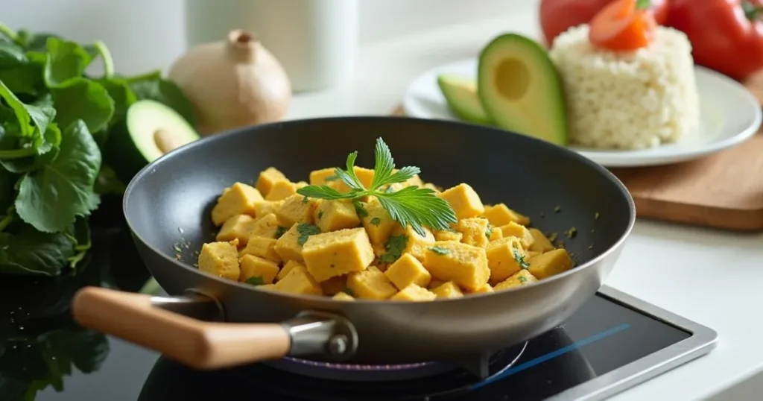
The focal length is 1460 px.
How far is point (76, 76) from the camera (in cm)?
92.1
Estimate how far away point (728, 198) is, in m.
0.962
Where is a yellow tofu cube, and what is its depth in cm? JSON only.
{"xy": [337, 253], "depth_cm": 73.9}
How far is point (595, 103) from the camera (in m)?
1.071
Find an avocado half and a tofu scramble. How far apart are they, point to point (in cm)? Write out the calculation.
Avocado half: pixel (521, 89), depth ≈ 109.7 cm
Tofu scramble: pixel (372, 236), depth ≈ 77.6 cm
Gap across the image ≈ 15.1 cm
Depth gap = 109.7 - 77.6 = 32.1 cm
Total distance = √(gap across the image² + depth gap²) = √(15.1² + 32.1²) = 35.5 cm
